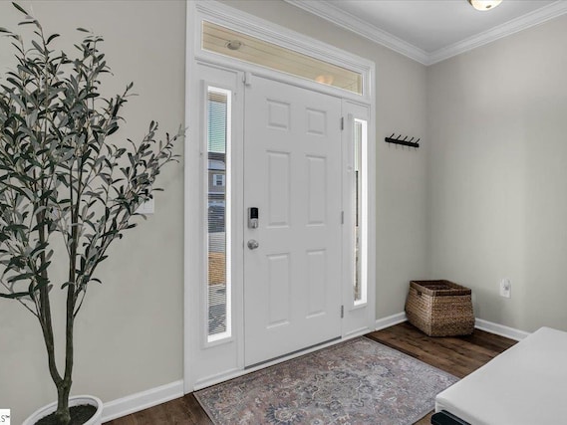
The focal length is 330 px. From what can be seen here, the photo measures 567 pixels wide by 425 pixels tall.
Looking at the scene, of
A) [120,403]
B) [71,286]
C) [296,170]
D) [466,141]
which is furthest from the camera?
[466,141]

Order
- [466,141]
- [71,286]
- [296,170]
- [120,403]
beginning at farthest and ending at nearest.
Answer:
[466,141]
[296,170]
[120,403]
[71,286]

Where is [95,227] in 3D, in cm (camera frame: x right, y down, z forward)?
(-79, 6, 137)

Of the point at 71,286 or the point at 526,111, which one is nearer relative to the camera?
the point at 71,286

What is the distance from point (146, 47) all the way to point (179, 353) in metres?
1.89

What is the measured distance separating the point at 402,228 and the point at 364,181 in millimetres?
705

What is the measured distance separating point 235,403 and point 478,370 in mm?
1349

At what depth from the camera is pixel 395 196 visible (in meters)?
3.31

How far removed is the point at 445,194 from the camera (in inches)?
136

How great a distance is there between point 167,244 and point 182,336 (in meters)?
0.60

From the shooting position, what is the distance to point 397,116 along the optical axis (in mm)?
3323

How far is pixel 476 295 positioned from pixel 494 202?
91 cm

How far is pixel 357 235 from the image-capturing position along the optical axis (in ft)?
10.1

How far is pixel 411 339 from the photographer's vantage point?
2.93m

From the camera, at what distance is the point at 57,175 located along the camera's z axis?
127 centimetres

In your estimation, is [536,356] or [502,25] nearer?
[536,356]

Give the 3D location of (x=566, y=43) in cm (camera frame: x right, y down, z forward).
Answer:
(228, -136, 266)

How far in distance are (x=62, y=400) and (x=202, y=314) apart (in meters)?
0.89

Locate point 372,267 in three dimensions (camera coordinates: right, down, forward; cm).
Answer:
(84, 52, 311)

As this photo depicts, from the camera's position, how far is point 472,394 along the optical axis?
4.02ft

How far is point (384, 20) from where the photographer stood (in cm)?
290

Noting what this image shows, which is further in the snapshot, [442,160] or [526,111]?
[442,160]

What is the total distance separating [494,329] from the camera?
3069 millimetres
